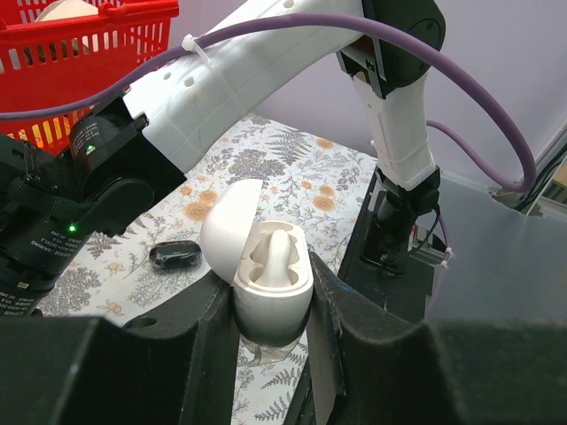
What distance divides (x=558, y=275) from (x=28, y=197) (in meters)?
0.761

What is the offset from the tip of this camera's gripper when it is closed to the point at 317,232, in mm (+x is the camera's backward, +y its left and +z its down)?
(-417, -68, 9)

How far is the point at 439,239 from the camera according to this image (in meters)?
0.601

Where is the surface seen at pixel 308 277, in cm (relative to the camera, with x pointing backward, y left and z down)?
(-10.6, -1.0, 1.9)

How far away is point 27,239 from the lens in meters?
0.239

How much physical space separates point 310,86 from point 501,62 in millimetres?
376

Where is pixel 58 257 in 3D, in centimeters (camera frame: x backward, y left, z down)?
(-25.5, 16.2, 3.1)

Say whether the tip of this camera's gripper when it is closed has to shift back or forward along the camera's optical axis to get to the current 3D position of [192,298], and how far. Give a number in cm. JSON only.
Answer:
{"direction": "back", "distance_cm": 5.9}

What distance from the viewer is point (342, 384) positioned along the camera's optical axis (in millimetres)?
62

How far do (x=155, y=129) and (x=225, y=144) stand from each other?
489 millimetres

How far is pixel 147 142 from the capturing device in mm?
231

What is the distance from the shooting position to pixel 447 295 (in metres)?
0.518

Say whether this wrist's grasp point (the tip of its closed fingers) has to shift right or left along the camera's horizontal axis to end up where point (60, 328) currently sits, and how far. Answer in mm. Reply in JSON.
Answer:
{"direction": "left", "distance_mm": 20}

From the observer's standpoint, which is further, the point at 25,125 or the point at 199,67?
the point at 25,125

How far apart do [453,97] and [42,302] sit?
78.5 cm

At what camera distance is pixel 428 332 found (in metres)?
0.034

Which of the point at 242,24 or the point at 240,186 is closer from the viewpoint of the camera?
the point at 240,186

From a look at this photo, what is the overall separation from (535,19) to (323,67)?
0.381 m

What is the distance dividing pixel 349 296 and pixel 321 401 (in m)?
0.027

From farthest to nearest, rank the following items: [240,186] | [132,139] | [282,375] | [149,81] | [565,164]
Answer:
[565,164] > [282,375] > [149,81] > [132,139] > [240,186]

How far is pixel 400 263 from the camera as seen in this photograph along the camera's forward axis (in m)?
0.535

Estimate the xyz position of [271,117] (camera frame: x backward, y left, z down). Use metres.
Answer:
(-0.877, 0.013, -0.248)

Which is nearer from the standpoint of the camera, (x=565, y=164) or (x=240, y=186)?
(x=240, y=186)

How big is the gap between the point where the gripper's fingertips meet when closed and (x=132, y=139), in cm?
13.6

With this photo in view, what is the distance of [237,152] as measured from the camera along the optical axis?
0.696 meters

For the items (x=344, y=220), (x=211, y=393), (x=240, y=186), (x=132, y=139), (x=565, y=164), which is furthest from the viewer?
(x=565, y=164)

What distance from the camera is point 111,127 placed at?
0.795ft
